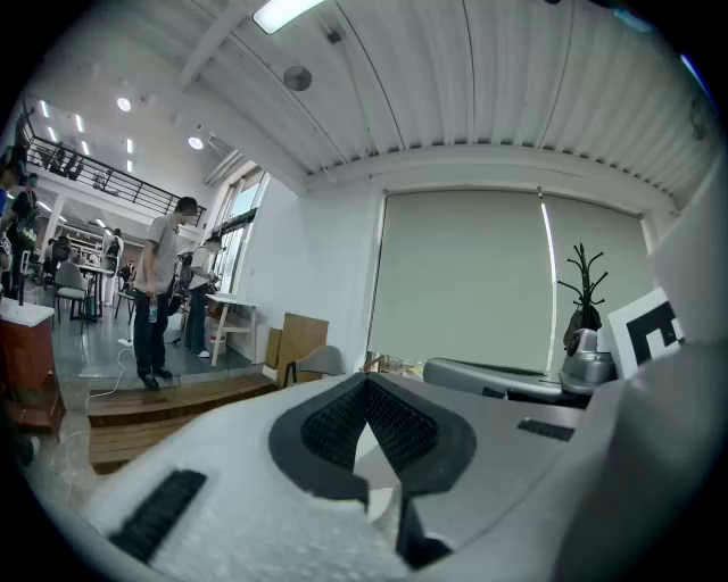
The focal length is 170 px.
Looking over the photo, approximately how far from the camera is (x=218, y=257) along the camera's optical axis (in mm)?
3787

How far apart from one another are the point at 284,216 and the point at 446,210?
216.5 centimetres

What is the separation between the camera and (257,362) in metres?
1.842

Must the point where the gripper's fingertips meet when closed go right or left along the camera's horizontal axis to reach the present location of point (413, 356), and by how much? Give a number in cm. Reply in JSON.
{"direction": "right", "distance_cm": 46.1}

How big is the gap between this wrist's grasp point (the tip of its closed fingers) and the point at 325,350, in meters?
1.581

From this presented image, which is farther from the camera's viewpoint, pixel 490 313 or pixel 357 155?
pixel 357 155

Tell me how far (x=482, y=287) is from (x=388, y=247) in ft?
3.317

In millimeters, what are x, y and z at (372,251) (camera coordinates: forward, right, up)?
(1696, 95, 385)

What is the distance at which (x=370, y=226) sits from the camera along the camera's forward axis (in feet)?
5.537

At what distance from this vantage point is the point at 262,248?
239.8 cm

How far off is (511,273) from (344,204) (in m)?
1.895

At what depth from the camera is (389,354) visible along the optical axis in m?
1.591

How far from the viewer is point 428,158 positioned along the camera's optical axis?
4.717 feet

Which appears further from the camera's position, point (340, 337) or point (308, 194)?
point (308, 194)

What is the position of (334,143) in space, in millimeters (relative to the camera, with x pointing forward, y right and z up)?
(1560, -315, 1643)

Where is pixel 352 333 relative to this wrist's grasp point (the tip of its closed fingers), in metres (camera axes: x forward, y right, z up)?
(1.454, -0.111, -0.357)

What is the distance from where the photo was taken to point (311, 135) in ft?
4.757

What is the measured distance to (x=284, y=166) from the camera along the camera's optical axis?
176.0 centimetres

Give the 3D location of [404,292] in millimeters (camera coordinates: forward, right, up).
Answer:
(1638, 402, -28)

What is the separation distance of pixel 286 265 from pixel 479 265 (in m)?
2.183

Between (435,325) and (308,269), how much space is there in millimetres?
1467

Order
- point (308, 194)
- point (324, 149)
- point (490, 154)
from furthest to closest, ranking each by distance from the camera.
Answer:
point (308, 194) > point (324, 149) > point (490, 154)

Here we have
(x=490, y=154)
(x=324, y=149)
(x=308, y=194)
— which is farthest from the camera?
(x=308, y=194)

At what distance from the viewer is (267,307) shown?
2.112 m

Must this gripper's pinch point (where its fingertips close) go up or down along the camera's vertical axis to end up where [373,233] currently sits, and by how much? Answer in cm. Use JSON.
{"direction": "up", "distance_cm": 62.9}

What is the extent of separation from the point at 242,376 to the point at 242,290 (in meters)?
1.444
